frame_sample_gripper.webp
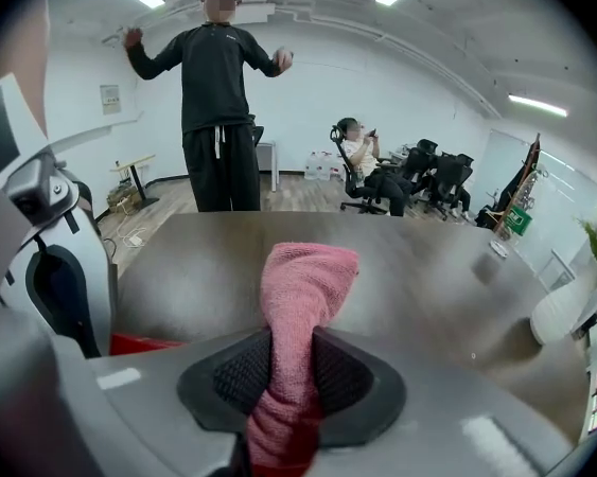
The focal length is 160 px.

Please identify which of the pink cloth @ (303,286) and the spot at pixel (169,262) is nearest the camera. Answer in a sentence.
The pink cloth @ (303,286) and the spot at pixel (169,262) differ in depth, and the closer of them is the pink cloth @ (303,286).
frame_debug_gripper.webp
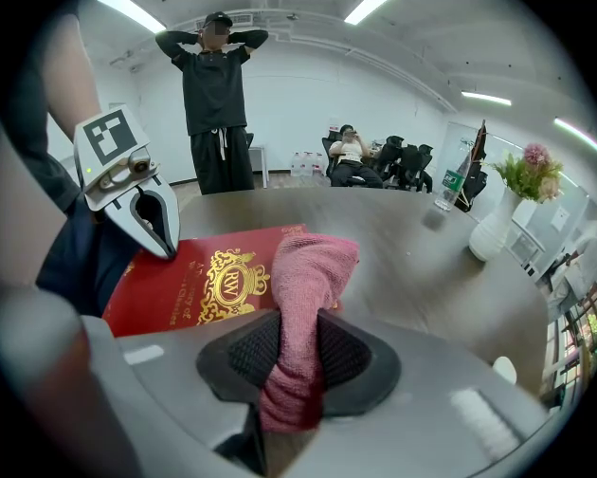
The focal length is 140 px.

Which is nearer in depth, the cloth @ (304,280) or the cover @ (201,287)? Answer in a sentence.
In this photo, of the cloth @ (304,280) and the cover @ (201,287), the one closer to the camera is the cloth.
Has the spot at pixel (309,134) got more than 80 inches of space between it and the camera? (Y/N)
Y
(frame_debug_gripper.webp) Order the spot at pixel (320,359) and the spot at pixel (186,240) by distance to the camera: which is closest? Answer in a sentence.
Of the spot at pixel (320,359) and the spot at pixel (186,240), the camera is closer to the spot at pixel (320,359).
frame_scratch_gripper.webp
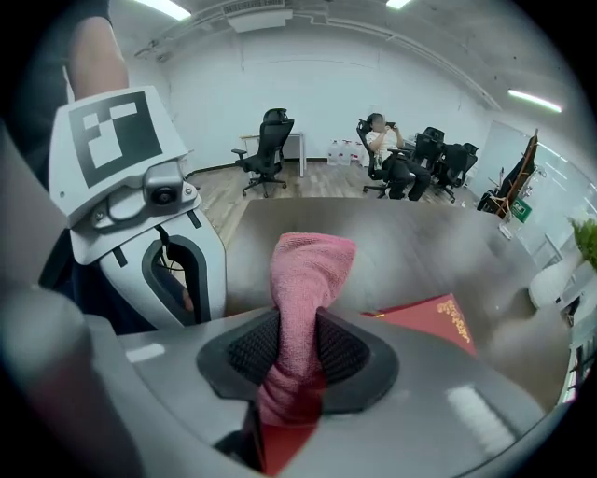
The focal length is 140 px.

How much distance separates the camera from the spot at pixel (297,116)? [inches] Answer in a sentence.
Relative to the camera, the spot at pixel (297,116) sits at a depth of 86.2 inches.
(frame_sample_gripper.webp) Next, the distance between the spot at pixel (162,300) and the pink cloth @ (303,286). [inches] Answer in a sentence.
The spot at pixel (162,300) and the pink cloth @ (303,286) are 7.7 inches apart.
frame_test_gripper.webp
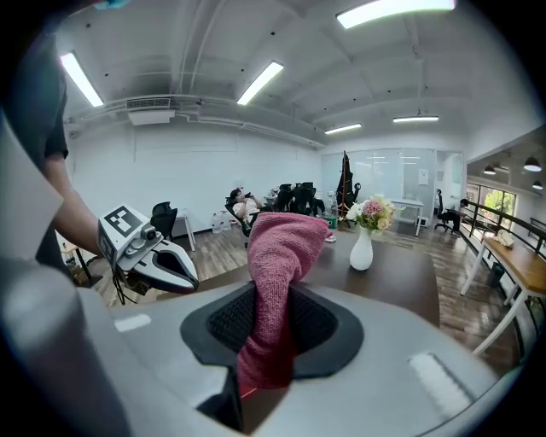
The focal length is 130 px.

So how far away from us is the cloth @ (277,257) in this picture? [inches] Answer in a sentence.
The estimated depth of the cloth @ (277,257) from the camera is 4.0 inches.
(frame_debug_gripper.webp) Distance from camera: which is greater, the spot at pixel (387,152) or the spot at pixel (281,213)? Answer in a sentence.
Between the spot at pixel (387,152) and the spot at pixel (281,213), the object deeper in the scene is the spot at pixel (387,152).
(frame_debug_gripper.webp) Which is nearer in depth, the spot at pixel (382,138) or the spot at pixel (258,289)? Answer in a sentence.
Of the spot at pixel (382,138) and the spot at pixel (258,289), the lower depth value goes to the spot at pixel (258,289).
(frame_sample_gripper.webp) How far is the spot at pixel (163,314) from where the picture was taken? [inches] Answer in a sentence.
The z-distance from the camera to the spot at pixel (163,314) is 5.8 inches.
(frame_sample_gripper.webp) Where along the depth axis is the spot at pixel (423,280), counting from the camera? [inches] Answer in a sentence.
The scene depth at the spot at pixel (423,280) is 8.9 inches.
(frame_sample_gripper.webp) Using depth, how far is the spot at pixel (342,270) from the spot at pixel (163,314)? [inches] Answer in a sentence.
The estimated distance from the spot at pixel (163,314) to the spot at pixel (342,270) is 8.3 inches.
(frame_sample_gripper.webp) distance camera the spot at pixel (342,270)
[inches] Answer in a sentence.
The depth of the spot at pixel (342,270) is 4.3 inches.
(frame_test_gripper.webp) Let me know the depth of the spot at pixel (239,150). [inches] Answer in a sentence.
The depth of the spot at pixel (239,150) is 129.4 inches.
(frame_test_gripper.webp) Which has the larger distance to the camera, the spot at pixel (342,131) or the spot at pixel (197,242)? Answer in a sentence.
Between the spot at pixel (342,131) and the spot at pixel (197,242), the more distant from the lens is the spot at pixel (342,131).
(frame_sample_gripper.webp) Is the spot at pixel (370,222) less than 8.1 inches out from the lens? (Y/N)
N
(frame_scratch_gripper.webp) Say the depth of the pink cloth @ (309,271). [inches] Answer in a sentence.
The estimated depth of the pink cloth @ (309,271) from the camera is 4.2 inches.
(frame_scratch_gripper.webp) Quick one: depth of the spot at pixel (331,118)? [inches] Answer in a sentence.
The spot at pixel (331,118) is at a depth of 86.8 inches.
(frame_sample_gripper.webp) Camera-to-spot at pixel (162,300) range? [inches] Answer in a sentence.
From where the picture was taken, the spot at pixel (162,300) is about 6.3 inches away.
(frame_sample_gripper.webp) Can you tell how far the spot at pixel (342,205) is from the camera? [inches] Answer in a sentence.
Relative to the camera, the spot at pixel (342,205) sits at a depth of 80.8 inches.
